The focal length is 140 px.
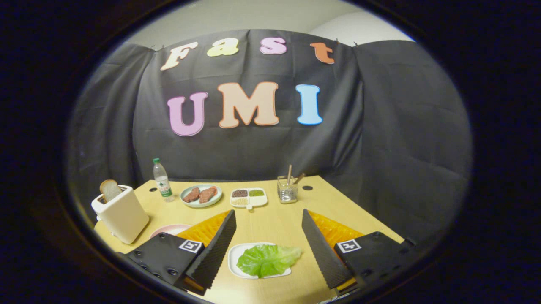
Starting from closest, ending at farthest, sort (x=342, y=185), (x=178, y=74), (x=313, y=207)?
1. (x=313, y=207)
2. (x=178, y=74)
3. (x=342, y=185)

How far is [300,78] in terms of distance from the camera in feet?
2.642

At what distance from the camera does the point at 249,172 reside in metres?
0.919

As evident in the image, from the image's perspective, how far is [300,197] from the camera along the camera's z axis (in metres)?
0.606

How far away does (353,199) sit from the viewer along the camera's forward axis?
40.11 inches

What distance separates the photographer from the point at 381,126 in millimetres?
737

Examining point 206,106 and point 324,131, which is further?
point 324,131

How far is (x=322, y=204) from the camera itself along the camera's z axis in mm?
530

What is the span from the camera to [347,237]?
7.8cm

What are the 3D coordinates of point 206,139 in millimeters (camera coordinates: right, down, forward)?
(-433, -133, 816)

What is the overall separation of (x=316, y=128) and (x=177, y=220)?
0.991 m

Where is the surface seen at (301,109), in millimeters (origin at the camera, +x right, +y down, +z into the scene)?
(188, -367, 871)

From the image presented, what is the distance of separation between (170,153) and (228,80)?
694mm

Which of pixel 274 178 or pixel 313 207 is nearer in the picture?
pixel 313 207

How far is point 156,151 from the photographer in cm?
74.7

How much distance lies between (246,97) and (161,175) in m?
0.695

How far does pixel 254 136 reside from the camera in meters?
0.868

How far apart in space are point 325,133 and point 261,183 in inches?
22.60

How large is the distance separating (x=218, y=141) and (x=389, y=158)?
115.5 cm

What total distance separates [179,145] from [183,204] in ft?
1.656

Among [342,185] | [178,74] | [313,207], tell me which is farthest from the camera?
[342,185]

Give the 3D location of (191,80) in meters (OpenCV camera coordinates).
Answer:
(-0.567, -0.610, 0.676)

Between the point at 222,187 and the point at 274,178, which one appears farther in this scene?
the point at 274,178
